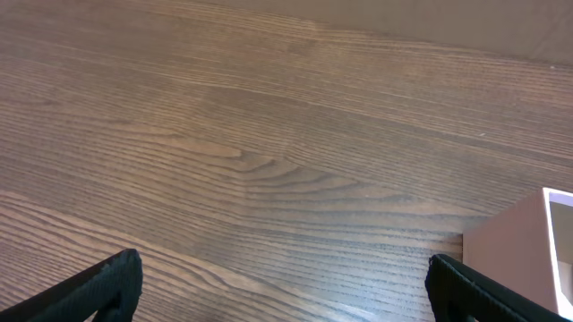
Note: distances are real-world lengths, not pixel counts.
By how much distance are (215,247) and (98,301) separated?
0.204 m

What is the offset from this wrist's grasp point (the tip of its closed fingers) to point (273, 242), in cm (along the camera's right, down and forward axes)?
(-1.2, 4.2, 17.8)

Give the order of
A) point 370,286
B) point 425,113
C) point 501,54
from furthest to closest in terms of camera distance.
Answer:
point 501,54 → point 425,113 → point 370,286

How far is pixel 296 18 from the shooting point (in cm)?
44.6

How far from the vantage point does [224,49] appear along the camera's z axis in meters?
0.417

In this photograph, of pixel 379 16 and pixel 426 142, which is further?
pixel 379 16

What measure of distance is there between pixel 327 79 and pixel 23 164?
37.0cm

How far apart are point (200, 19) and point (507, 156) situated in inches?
18.09

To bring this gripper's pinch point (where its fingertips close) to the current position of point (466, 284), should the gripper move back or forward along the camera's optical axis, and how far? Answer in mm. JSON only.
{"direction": "back", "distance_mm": 20}

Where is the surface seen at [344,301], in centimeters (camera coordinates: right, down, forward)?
(4.8, 11.9, 24.6)

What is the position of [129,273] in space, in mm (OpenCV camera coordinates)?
(-48, 34, 87)

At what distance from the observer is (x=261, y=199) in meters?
0.295

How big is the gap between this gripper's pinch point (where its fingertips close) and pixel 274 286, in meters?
0.175

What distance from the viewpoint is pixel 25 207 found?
11.63 inches

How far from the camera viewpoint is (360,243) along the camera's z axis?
10.68 inches

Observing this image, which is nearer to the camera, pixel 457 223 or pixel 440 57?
pixel 457 223

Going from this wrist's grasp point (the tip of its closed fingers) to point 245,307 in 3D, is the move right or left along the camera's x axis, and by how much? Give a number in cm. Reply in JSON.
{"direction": "left", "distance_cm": 3.4}

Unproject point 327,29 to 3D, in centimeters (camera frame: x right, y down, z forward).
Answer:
(6.0, -19.9, 43.5)

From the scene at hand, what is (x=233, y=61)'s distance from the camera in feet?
1.322

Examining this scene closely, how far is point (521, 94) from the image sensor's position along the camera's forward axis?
362mm

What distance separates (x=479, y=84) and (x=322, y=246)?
0.298m

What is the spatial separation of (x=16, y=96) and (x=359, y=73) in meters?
0.452

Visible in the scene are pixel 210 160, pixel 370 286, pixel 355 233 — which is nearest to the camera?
pixel 370 286

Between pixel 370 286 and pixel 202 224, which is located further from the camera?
pixel 202 224

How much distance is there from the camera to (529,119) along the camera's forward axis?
13.45 inches

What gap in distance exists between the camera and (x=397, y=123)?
342mm

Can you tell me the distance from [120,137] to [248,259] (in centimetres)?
21.3
